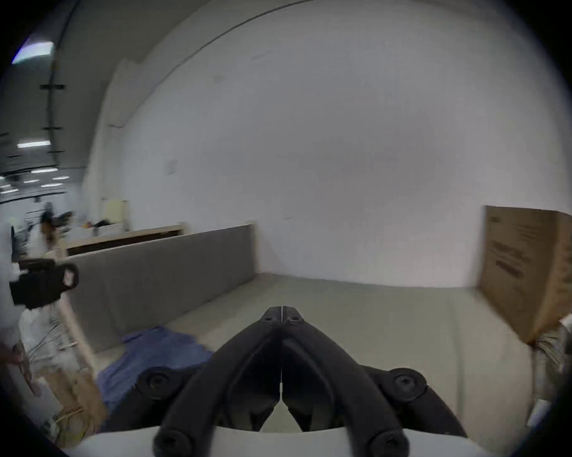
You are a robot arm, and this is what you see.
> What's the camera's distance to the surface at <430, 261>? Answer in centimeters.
78.9 cm
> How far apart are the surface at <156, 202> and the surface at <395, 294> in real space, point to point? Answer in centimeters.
258.1 cm
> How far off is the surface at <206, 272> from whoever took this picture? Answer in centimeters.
83.1 cm
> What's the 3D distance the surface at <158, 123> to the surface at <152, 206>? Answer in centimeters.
115.7 cm
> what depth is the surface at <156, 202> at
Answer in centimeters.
190.3 cm
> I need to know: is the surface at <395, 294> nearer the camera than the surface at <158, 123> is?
yes
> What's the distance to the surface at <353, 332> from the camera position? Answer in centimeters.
55.5 cm
